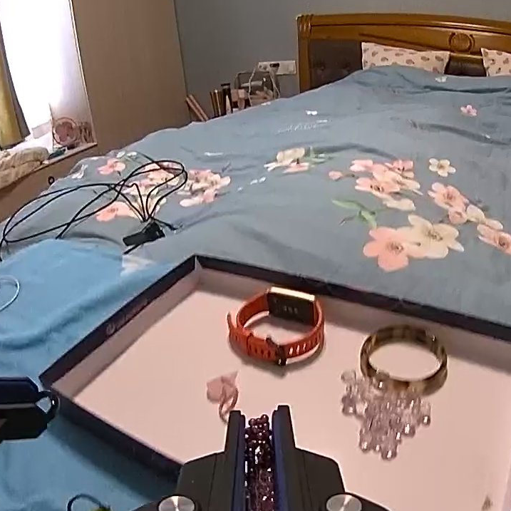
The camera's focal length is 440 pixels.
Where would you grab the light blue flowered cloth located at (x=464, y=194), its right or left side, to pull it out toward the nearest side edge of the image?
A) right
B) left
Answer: A) right
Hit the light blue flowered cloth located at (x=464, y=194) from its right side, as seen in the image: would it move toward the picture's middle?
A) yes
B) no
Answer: A) yes
